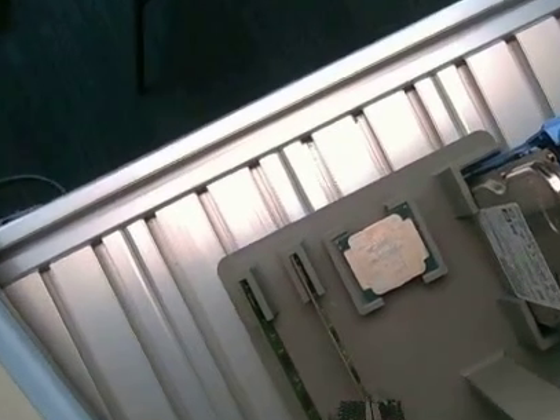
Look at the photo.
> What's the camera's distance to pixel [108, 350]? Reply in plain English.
Pixel [108, 350] is at a depth of 38cm.
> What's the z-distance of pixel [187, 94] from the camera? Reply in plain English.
Pixel [187, 94] sits 124cm from the camera.
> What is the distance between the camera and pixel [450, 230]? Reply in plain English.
Along the camera's viewing axis, pixel [450, 230] is 36cm out.
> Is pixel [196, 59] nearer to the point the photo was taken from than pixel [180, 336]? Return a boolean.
False
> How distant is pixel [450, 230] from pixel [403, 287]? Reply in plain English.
A straight line from pixel [403, 287] to pixel [450, 230] would be 5cm long.
